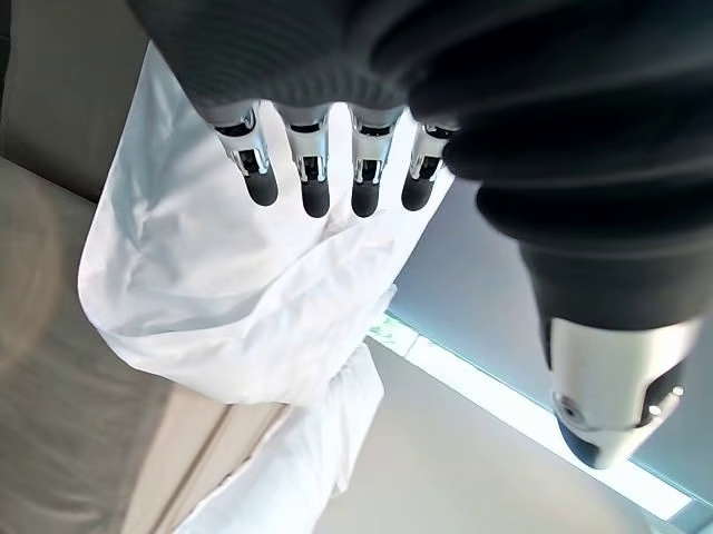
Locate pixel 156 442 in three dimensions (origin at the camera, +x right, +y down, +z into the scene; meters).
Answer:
(-0.248, 0.186, 0.417)

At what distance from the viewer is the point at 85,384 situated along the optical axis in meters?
0.401

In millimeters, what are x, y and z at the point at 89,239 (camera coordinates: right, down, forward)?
(-207, -36, 264)

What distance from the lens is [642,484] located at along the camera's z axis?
157.7cm

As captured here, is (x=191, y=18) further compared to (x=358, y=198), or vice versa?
(x=358, y=198)

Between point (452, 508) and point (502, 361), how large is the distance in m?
0.729

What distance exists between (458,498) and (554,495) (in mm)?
481

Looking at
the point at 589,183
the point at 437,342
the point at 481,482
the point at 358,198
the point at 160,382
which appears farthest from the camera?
the point at 437,342

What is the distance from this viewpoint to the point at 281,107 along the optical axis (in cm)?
10.3

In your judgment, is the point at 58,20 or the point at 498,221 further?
the point at 58,20

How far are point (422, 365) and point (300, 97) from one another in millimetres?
1684

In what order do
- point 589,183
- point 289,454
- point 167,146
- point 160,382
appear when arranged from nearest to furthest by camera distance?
1. point 589,183
2. point 167,146
3. point 160,382
4. point 289,454

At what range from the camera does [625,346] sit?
0.219ft

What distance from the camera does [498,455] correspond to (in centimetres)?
150.5

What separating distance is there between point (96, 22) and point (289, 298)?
0.286 metres

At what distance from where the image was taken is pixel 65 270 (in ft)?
1.163

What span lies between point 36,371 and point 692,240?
22.54 inches

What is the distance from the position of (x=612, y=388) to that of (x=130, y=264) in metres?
0.318

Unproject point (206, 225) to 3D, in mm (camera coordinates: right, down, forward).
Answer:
(-131, -51, 290)

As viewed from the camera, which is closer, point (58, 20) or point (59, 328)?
point (58, 20)

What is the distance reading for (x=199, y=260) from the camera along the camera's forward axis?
0.297 m

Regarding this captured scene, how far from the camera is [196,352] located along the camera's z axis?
0.309 meters

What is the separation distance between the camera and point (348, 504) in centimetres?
115.7
